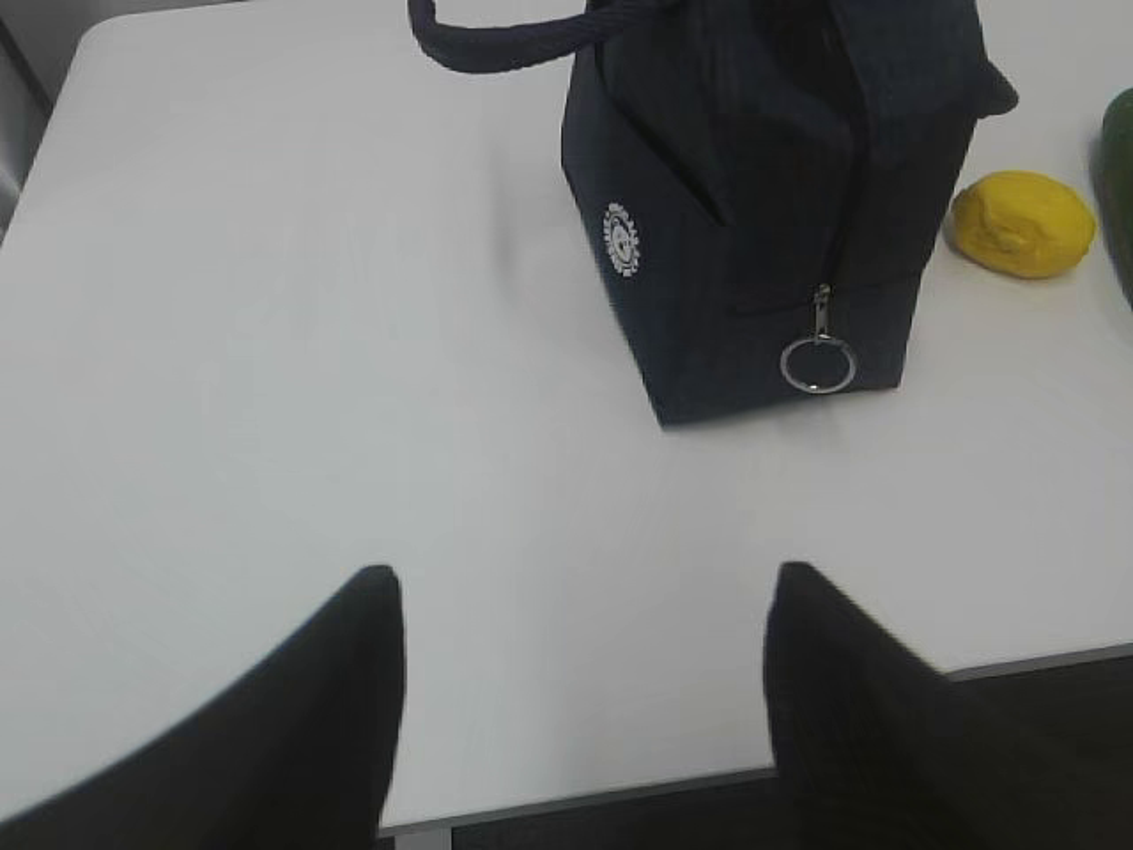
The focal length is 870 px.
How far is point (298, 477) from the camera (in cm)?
41.3
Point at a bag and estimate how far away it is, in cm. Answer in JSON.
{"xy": [765, 151], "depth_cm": 30.5}
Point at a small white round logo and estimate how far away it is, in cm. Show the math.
Pixel: (624, 247)
Endpoints: (616, 205), (626, 277)
Size in pixels = √((626 - 616)² + (277 - 205)²) = 73 px
Real size ≈ 3.4 cm
Depth = focal length × real size / size in pixels = 870 × 3.4 / 73 = 40.5 cm
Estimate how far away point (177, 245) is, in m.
0.507
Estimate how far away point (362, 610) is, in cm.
10.3
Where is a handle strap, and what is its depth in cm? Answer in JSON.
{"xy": [462, 48], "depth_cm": 33.0}
